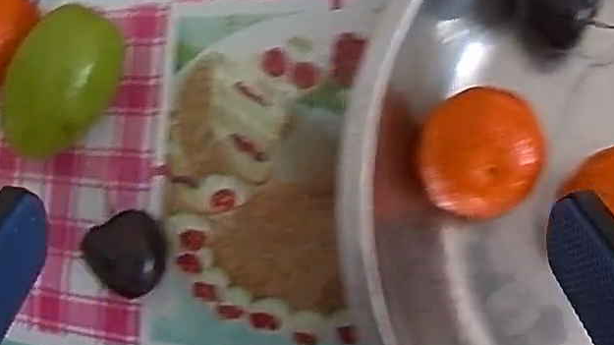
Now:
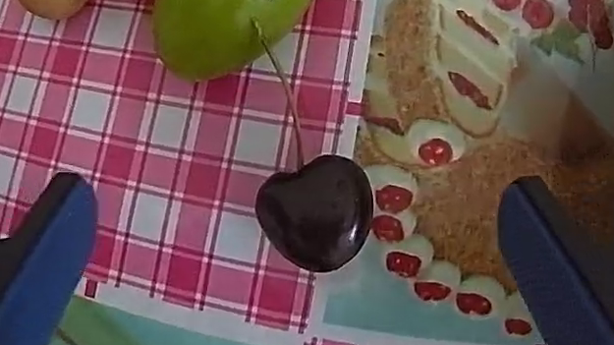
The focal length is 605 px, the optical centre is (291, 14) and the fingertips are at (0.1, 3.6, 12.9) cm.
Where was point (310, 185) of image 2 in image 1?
[112, 233]
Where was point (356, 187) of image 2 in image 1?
[145, 232]
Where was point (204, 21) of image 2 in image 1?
[31, 116]
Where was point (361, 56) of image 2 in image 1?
[162, 128]
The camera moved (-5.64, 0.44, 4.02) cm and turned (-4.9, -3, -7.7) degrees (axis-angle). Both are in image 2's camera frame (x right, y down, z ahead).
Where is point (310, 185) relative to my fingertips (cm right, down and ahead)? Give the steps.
Same point in image 1: (112, 233)
Lens distortion: too large to triangulate
Depth by eye ≈ 13.4 cm
Right of the camera = (x − centre x) × depth ÷ focal length = (310 − 291) × 13.4 ÷ 605 = 0.4 cm
Down from the camera = (y − centre y) × depth ÷ focal length = (185 − 14) × 13.4 ÷ 605 = 3.8 cm
Offset = (right, down, depth) − fingertips = (0.4, 3.8, 13.4) − (0.1, 3.6, 12.9) = (0.3, 0.2, 0.5) cm
Would the fingertips close on that exact spot? yes
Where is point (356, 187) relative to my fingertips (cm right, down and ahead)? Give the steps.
Same point in image 1: (145, 232)
Lens distortion: too large to triangulate
Depth by eye ≈ 13.4 cm
Right of the camera = (x − centre x) × depth ÷ focal length = (356 − 291) × 13.4 ÷ 605 = 1.4 cm
Down from the camera = (y − centre y) × depth ÷ focal length = (187 − 14) × 13.4 ÷ 605 = 3.8 cm
Offset = (right, down, depth) − fingertips = (1.4, 3.8, 13.4) − (0.1, 3.6, 12.9) = (1.3, 0.2, 0.5) cm
Would the fingertips close on that exact spot? yes
